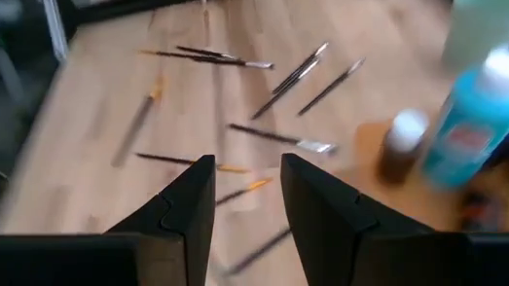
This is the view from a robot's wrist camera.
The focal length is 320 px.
1. Would the teal bottle at 486,104 survive a crop that discards everything to the left of the gripper?
Yes.
2. After a horizontal flip of this frame, like a selfie preview, where would the cap at 410,122 appear: left or right?
Left.
